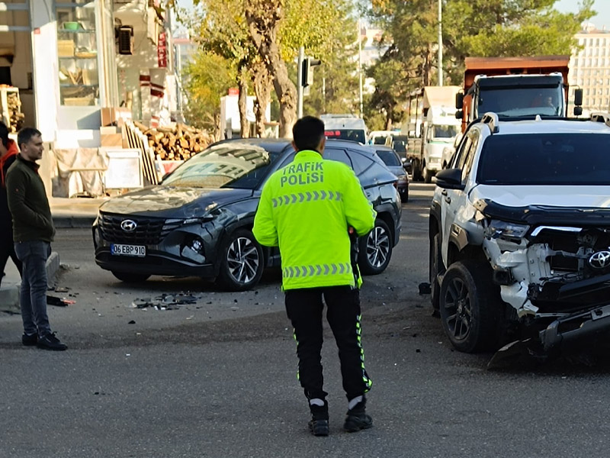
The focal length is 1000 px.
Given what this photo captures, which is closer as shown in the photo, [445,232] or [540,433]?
[540,433]

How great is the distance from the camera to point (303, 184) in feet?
18.8

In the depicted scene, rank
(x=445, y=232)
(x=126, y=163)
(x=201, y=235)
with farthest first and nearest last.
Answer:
(x=126, y=163) > (x=201, y=235) > (x=445, y=232)

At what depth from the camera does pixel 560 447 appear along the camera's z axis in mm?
5508

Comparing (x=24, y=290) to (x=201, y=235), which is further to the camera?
(x=201, y=235)

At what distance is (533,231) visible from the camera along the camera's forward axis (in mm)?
7160

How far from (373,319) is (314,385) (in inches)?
158

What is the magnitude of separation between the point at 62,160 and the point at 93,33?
355 cm

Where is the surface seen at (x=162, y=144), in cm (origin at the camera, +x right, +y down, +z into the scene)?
(-410, -241, 2853)

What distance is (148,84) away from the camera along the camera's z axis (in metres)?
38.9

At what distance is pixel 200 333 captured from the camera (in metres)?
9.02

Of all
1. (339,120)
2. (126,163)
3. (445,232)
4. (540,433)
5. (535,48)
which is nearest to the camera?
(540,433)

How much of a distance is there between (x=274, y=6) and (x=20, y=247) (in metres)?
19.9

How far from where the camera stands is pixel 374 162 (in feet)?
44.1

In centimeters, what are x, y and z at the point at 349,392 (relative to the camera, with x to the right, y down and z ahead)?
(26, 96, 582)

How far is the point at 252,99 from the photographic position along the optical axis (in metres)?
46.0

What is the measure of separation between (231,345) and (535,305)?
2699 mm

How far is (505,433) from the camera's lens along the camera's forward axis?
580 centimetres

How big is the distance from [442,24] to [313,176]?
58.3 meters

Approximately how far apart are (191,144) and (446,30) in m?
35.8

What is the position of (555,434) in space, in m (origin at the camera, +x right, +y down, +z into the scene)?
(1.45, 1.19, 5.76)

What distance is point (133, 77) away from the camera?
1455 inches

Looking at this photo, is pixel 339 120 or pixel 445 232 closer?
pixel 445 232
